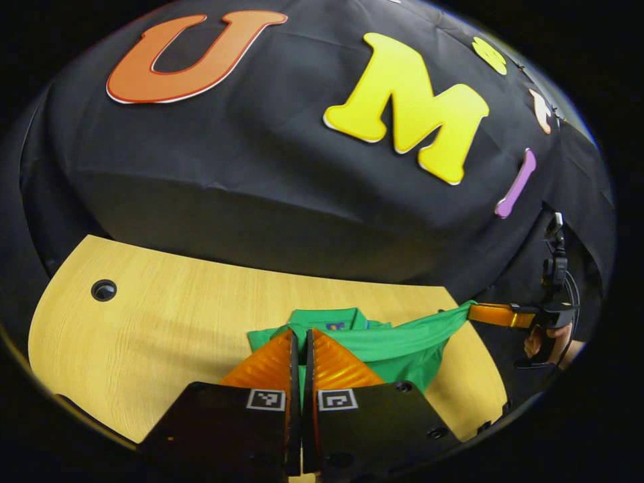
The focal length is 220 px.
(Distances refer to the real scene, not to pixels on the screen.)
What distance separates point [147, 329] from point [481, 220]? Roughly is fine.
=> 829 millimeters
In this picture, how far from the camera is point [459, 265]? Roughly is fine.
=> 654 millimeters
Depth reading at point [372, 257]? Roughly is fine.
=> 496 millimeters
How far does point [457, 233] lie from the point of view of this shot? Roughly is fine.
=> 519 millimeters
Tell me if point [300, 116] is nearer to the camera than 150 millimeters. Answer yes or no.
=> No
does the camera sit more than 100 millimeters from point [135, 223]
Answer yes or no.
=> Yes
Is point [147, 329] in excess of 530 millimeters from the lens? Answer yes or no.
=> No
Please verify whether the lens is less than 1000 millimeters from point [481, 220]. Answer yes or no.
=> Yes
